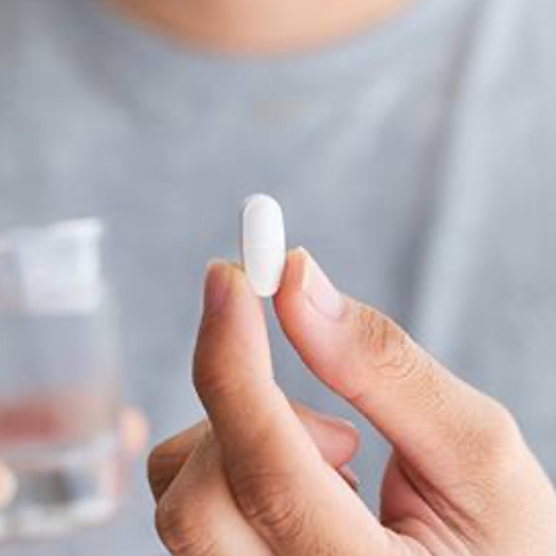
Estimate depth: the white pill near column 263, row 244.
approximately 14 in

